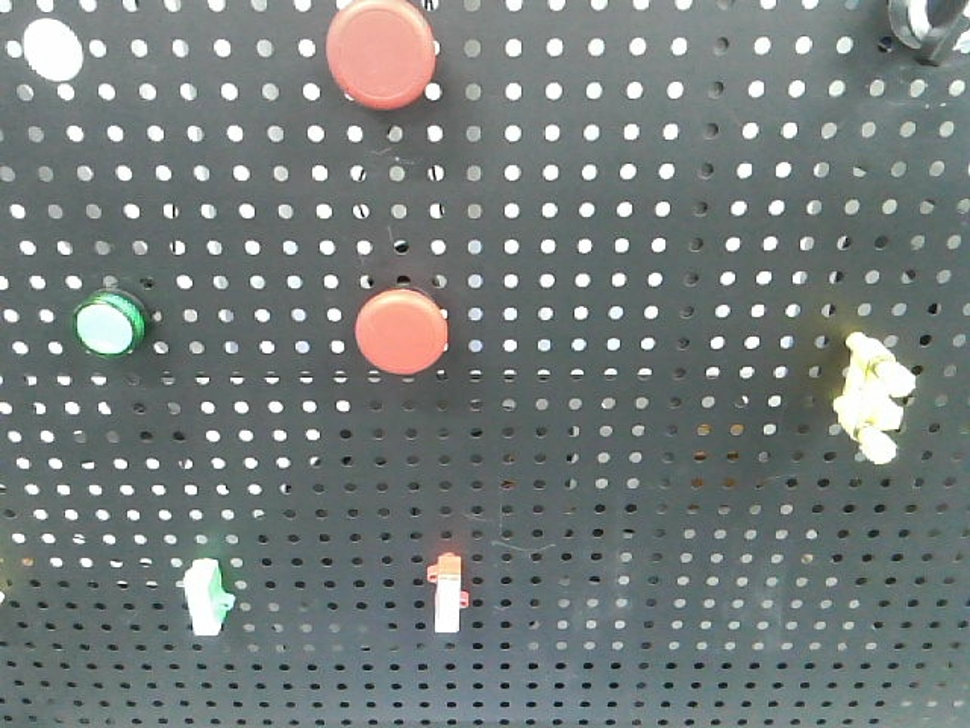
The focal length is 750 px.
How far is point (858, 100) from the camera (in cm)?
29.7
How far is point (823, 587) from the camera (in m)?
0.405
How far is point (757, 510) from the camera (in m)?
0.384
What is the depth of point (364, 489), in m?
0.374
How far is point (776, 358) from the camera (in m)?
0.348
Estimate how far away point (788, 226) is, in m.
0.318
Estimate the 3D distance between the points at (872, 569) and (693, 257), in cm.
21.0
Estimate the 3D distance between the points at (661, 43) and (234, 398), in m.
0.240
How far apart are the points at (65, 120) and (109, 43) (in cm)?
3.7
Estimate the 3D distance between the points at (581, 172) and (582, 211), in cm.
1.7
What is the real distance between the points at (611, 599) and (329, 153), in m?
0.274
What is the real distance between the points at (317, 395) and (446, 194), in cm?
11.3
